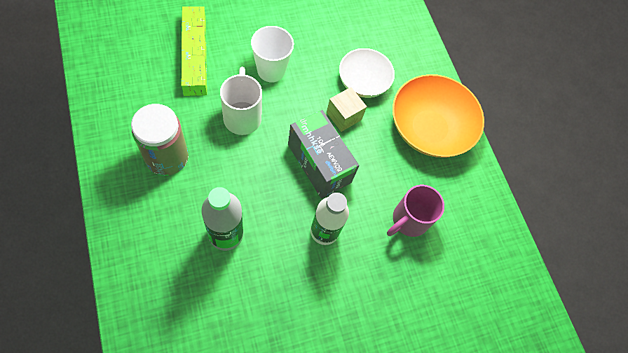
Prompt: Camera-to-jar @ <160, 139> range? A rough figure will do.
Response: 31 in.

Prompt: I need to know: is the mug @ <241, 97> nearer the camera than the point at <615, 207> is? Yes or no?
Response: Yes.

Prompt: Range to the cube @ <346, 108>? A rough figure will do.
Response: 37 in.

Prompt: what is distance of the bowl @ <366, 72> to the camera
A rough figure will do.
Response: 41 in.

